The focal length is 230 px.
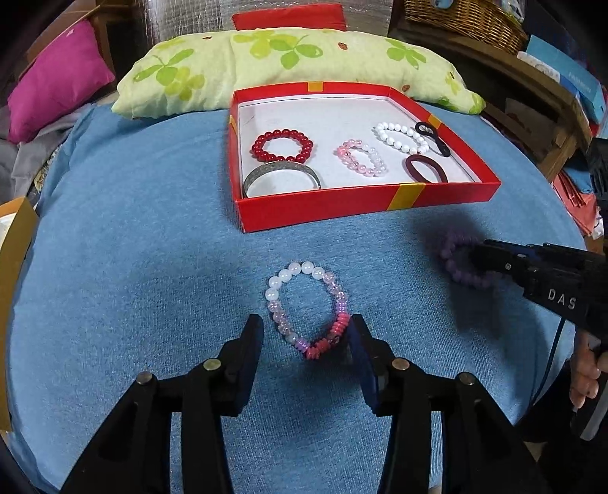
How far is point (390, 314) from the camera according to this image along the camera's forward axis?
13.5 cm

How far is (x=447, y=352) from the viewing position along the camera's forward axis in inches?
4.74

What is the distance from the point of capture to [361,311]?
136 millimetres

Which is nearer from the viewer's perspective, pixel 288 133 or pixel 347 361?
pixel 347 361

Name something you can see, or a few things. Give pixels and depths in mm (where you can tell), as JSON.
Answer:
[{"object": "pink-and-white bracelet", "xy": [305, 307]}, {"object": "red box", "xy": [323, 209], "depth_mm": 159}]

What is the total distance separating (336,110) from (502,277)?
0.287 metres

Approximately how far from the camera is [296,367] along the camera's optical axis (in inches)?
4.68

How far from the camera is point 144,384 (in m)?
0.061

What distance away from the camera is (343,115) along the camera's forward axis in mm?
265

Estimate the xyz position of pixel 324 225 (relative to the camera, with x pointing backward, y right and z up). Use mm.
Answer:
(-168, 15, 26)

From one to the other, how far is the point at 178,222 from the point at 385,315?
6.66 inches

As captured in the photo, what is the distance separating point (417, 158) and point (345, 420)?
0.800ft

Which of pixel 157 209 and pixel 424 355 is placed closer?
pixel 424 355

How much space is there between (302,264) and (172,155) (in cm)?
21.7

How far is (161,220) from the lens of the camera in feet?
0.559

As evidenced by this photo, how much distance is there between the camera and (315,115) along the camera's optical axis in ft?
0.859

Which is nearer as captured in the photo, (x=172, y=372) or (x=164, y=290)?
(x=172, y=372)

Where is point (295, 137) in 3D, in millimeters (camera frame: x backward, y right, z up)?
(-222, -9, 130)
